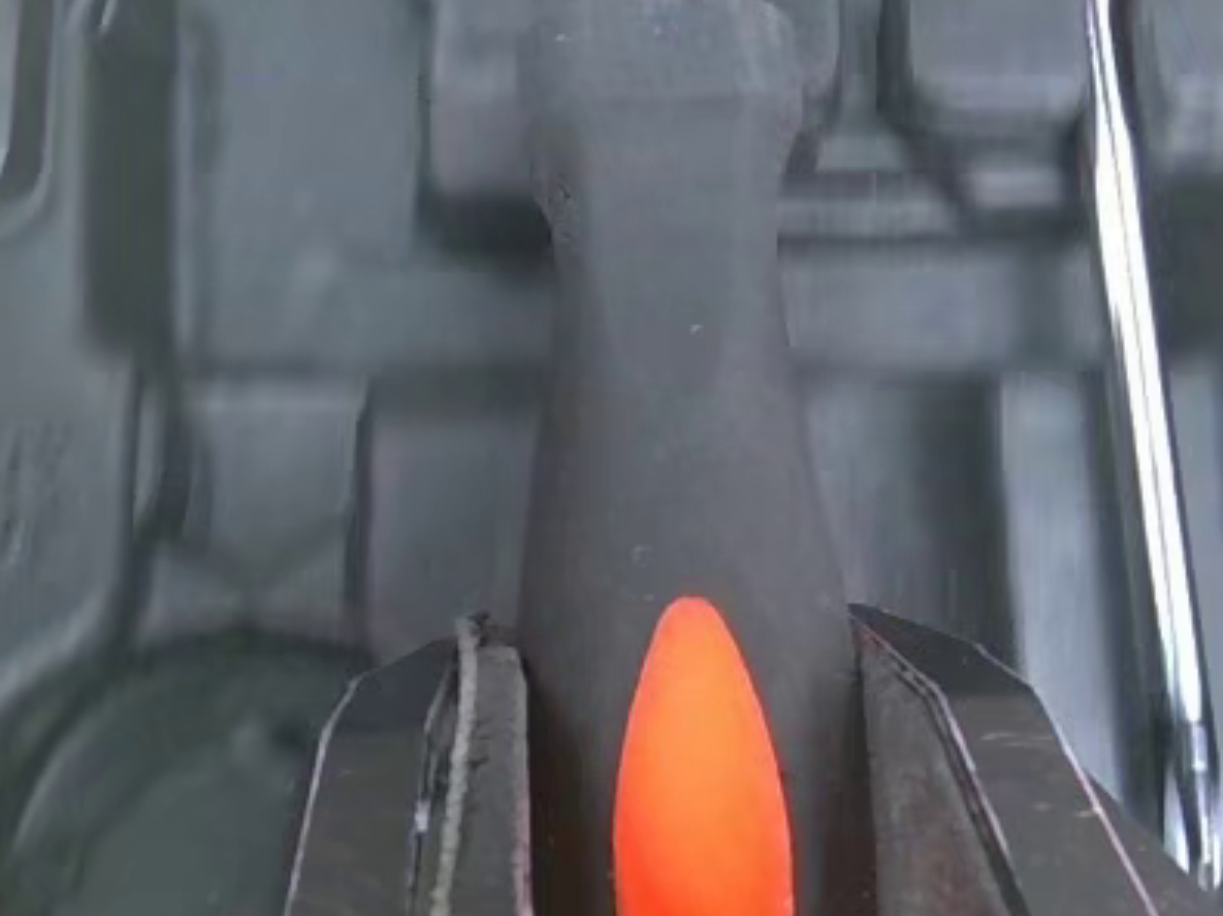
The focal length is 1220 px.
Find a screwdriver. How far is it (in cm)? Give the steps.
Position in the image: (685, 642)
Edge pixels: (529, 528), (823, 515)
Apparent size = sqrt((823 - 529)^2 + (528 - 515)^2) = 294 px
Actual size ≈ 2.1 cm
Depth = focal length * actual size / apparent size = 1220 * 2.1 / 294 = 8.7 cm
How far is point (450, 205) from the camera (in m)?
0.121
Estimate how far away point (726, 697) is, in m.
0.079
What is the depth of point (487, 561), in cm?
11.3
